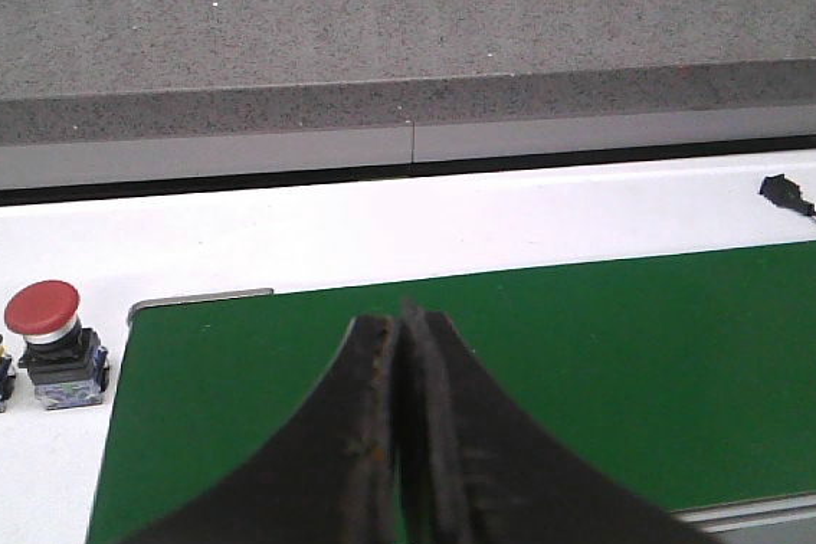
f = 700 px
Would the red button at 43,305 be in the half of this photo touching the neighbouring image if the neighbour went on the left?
Yes

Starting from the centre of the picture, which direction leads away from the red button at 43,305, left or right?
Right

